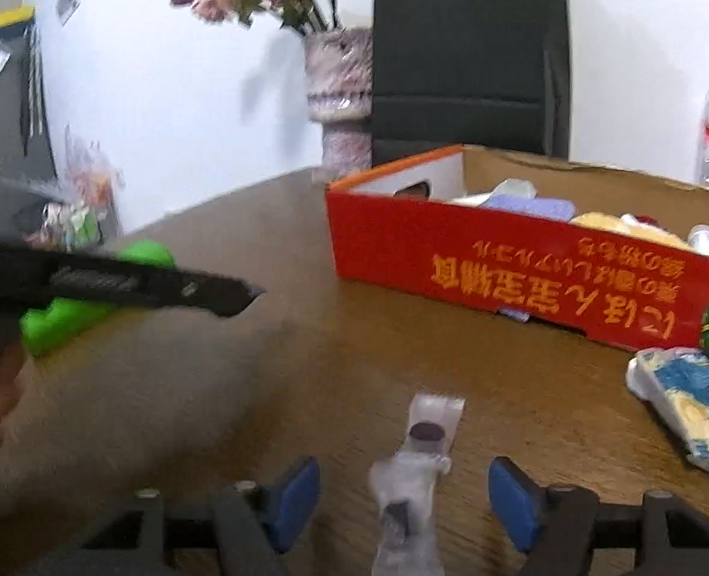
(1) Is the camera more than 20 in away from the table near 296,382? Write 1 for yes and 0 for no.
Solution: 0
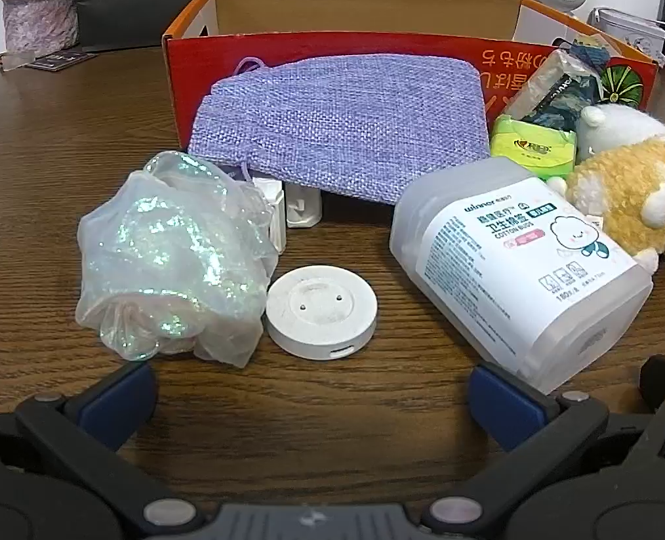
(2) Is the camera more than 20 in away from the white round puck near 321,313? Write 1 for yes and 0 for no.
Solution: 0
